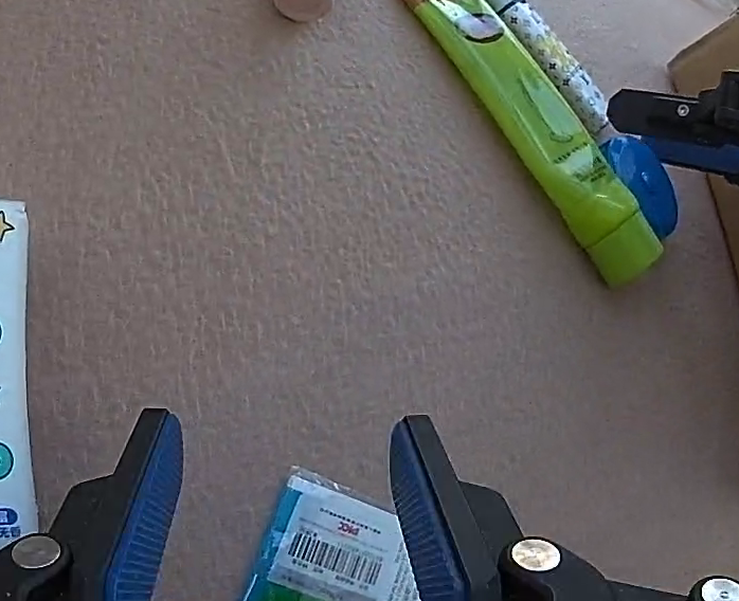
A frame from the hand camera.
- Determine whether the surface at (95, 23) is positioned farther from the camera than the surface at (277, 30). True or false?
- False.
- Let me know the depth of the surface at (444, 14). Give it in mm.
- Roughly 259 mm.
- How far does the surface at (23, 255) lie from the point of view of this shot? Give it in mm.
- Roughly 133 mm.
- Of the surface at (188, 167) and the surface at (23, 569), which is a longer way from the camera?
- The surface at (188, 167).
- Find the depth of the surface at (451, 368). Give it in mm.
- Roughly 218 mm.
